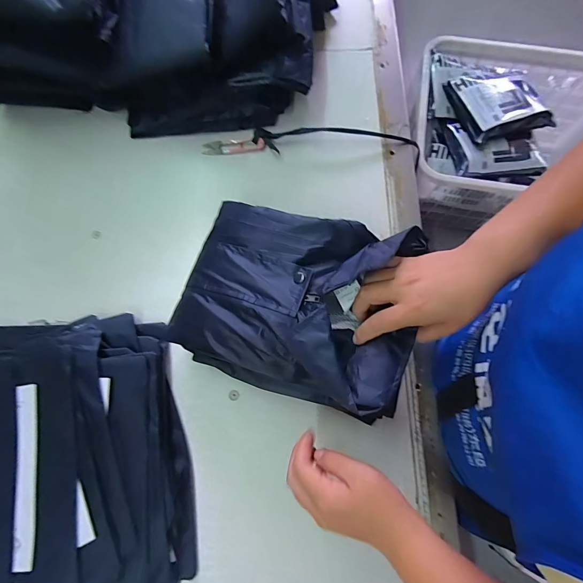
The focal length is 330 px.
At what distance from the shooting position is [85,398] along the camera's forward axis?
411 mm

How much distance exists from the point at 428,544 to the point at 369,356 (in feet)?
0.525

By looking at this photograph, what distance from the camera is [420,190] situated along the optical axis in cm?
118.3

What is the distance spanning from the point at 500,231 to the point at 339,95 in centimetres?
40.6

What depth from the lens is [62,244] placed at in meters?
0.532

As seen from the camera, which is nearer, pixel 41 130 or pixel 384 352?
pixel 384 352

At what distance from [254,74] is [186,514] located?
61.5 centimetres

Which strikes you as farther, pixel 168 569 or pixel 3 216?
pixel 3 216

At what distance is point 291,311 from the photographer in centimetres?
36.3

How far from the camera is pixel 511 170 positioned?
1.128m

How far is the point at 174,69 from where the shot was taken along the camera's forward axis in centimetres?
48.0

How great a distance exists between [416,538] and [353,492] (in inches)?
2.32

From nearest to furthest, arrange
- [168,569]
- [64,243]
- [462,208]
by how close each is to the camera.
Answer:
[168,569] → [64,243] → [462,208]

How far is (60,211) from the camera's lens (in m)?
0.546

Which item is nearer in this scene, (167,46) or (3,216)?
(167,46)

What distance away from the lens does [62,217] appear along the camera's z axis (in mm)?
543

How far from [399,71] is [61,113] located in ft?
1.989

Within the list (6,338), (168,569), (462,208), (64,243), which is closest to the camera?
(168,569)

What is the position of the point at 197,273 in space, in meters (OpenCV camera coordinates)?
(-0.119, -0.023, 0.416)

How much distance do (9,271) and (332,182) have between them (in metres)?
0.530

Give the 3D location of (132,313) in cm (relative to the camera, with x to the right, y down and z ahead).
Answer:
(-23.2, 3.2, 48.0)

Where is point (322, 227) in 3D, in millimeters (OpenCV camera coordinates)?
(37, -77, 393)

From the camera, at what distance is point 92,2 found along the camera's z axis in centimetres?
45.0
